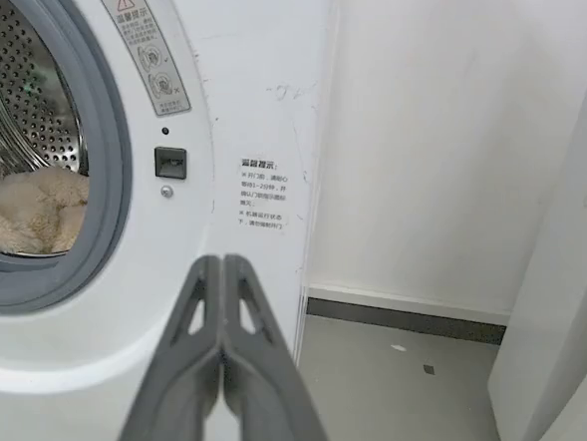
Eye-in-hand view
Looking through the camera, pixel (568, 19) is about 722 millimeters away.
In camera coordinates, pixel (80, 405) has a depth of 432 millimeters.
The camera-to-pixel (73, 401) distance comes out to 430 millimeters.
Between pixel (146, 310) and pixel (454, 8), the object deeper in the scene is pixel (454, 8).
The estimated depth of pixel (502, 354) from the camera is 763 millimeters.
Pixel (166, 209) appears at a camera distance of 355 millimeters.
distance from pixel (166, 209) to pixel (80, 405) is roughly 226 millimeters
